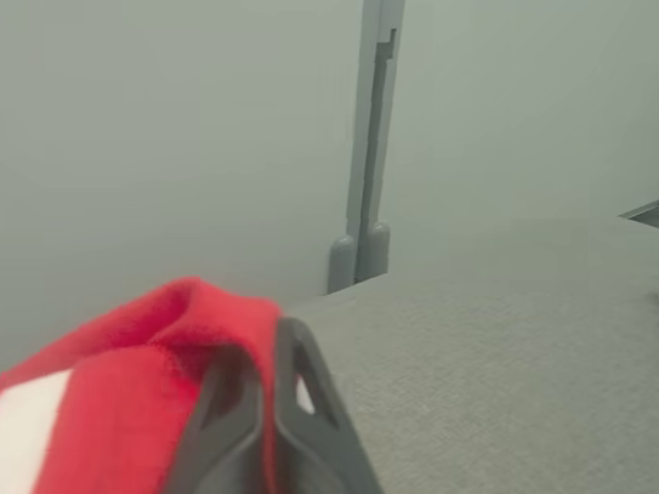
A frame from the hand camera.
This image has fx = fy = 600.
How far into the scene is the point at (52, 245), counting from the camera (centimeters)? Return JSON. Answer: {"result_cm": 55.0}
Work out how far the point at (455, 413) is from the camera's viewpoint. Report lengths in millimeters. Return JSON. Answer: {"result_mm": 346}
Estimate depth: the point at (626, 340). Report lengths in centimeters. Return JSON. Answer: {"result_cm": 43.8}
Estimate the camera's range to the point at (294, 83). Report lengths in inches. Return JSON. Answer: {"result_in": 25.7}
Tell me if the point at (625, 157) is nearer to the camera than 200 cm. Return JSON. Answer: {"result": true}
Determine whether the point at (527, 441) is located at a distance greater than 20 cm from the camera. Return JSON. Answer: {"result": true}
